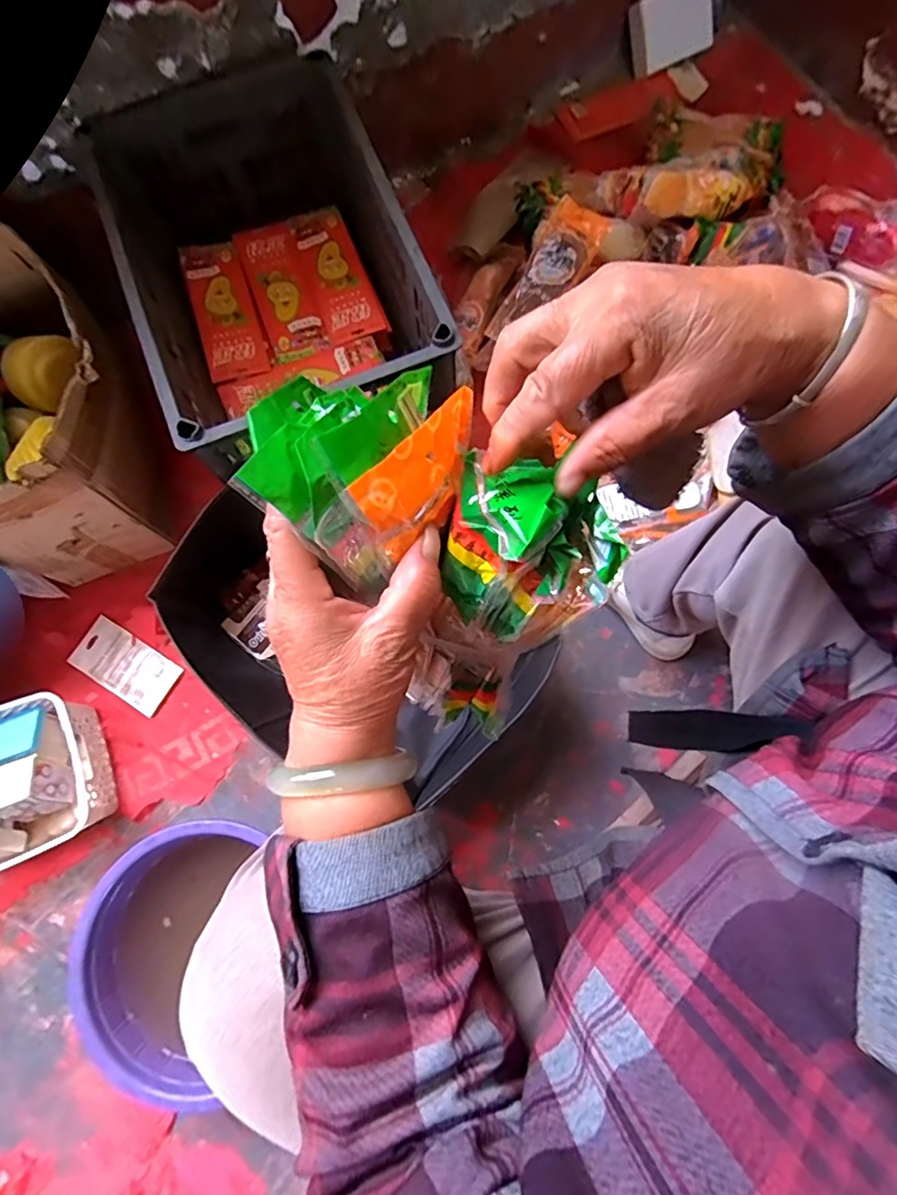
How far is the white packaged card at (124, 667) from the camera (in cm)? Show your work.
Opposite edges: (84, 636), (168, 695)
Actual size ≈ 15.3 cm
Size in the image = √((168 - 84)² + (695 - 636)²) = 103 px
Focal length ≈ 540 px
Distance = focal length × actual size / size in the image = 540 × 15.3 / 103 = 80.2 cm
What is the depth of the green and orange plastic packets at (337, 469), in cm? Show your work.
Opposite edges: (230, 482), (459, 482)
Actual size ≈ 10.4 cm
Size in the image = 459 - 230 = 229 px
Distance = focal length × actual size / size in the image = 540 × 10.4 / 229 = 24.5 cm
